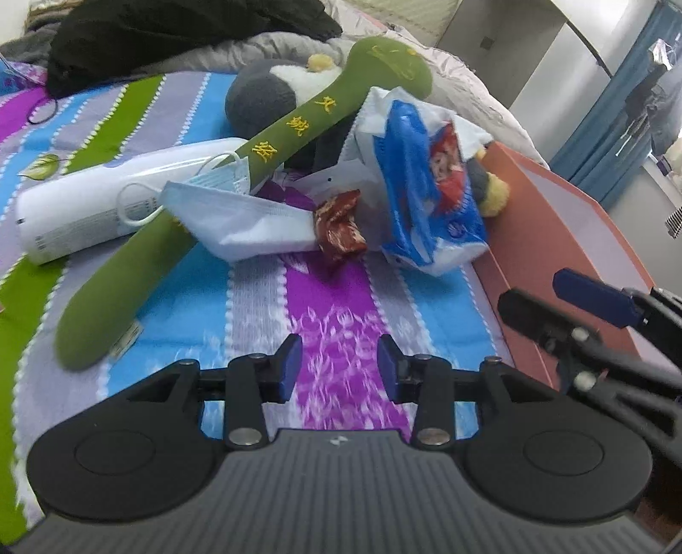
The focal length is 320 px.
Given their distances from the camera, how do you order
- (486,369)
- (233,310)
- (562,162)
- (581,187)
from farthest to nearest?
(562,162), (581,187), (233,310), (486,369)

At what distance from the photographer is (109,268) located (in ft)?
0.499

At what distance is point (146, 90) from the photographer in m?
0.316

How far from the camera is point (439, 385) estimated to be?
0.083 meters

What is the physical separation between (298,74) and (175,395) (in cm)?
30.3

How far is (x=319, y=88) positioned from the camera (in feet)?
0.856

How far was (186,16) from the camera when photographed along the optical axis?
299 mm

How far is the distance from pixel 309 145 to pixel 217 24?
29.4cm

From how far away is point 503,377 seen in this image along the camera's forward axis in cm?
8.4

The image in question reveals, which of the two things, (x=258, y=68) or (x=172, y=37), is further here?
(x=172, y=37)

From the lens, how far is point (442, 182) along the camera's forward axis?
9.86 inches

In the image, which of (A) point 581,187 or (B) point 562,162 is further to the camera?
(B) point 562,162

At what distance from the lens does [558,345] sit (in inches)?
4.22

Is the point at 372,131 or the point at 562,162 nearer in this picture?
the point at 372,131

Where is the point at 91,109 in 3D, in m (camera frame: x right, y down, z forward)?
(-0.309, -0.197, 0.266)

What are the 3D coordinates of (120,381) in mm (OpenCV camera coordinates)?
(-129, 67, 146)

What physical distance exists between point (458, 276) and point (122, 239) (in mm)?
316

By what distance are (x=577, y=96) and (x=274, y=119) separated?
2.354 m

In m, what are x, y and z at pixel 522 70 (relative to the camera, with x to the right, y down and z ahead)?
(1.114, -1.206, 1.434)

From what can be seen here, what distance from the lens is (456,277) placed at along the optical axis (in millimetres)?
319

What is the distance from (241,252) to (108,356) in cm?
11.1

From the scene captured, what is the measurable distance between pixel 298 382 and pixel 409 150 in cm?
17.6

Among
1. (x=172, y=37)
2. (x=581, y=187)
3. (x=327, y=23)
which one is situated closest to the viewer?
(x=172, y=37)
